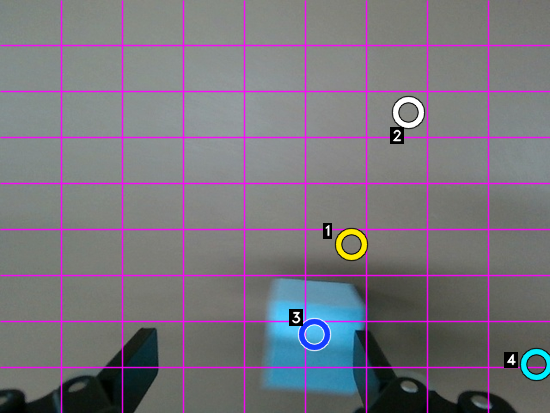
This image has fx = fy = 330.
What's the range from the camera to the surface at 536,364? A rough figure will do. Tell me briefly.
Relative to the camera, the surface at 536,364 sits at a depth of 265 mm.
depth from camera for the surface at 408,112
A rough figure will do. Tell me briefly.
The camera sees the surface at 408,112 at a depth of 253 mm.
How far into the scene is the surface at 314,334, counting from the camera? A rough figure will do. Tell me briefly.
The surface at 314,334 sits 185 mm from the camera.
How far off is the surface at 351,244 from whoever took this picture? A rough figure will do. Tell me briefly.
The surface at 351,244 sits 265 mm from the camera.
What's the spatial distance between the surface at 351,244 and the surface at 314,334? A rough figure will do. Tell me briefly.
distance from the surface at 351,244 to the surface at 314,334 is roughly 98 mm
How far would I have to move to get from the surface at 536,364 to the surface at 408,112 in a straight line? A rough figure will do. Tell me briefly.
Measured point to point, the surface at 536,364 and the surface at 408,112 are 225 mm apart.
